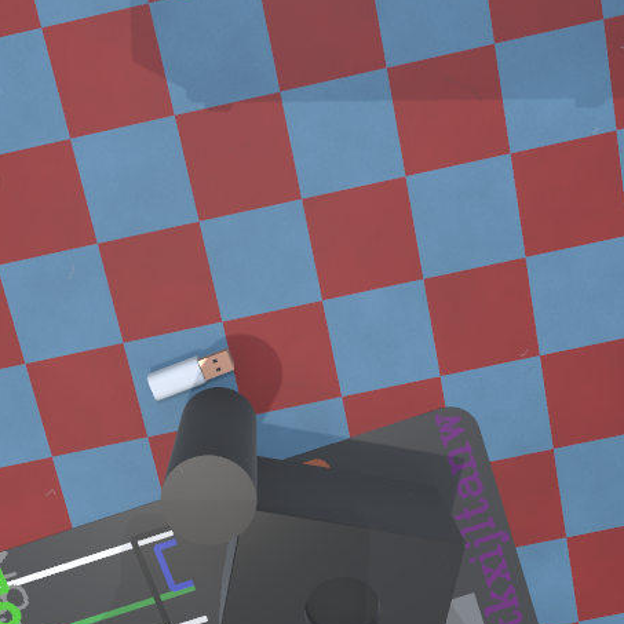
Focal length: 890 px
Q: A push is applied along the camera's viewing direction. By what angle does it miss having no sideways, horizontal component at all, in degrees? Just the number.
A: 12
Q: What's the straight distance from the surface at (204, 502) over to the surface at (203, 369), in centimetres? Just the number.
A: 7
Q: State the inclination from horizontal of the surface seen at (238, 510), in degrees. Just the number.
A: 0
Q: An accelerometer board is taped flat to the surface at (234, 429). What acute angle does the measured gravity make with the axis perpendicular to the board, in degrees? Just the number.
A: 90
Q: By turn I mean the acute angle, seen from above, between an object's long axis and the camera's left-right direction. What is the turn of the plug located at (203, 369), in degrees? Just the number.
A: 21
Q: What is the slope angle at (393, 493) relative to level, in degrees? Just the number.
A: 90
